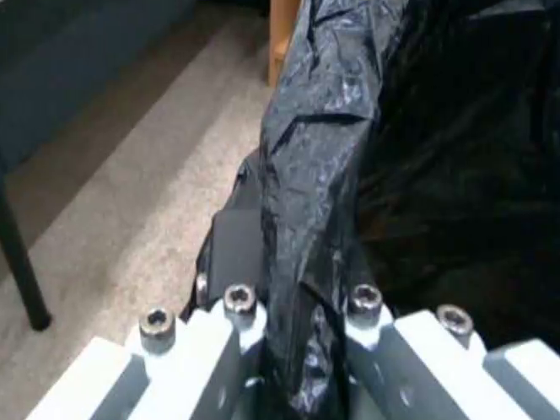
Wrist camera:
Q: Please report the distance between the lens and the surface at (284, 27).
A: Depth: 97.2cm.
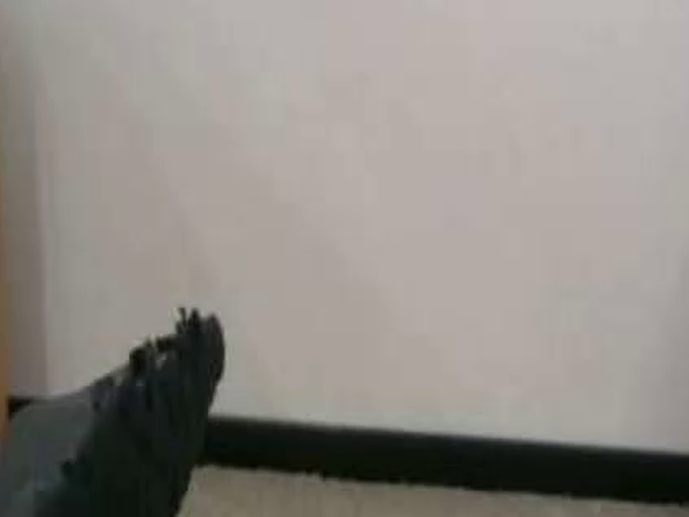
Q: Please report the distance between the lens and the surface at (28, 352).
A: Depth: 95.5cm.
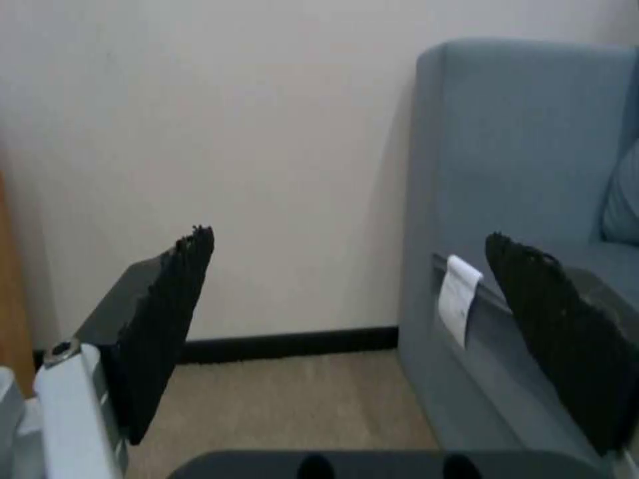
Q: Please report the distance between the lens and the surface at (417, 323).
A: Depth: 72.9cm.
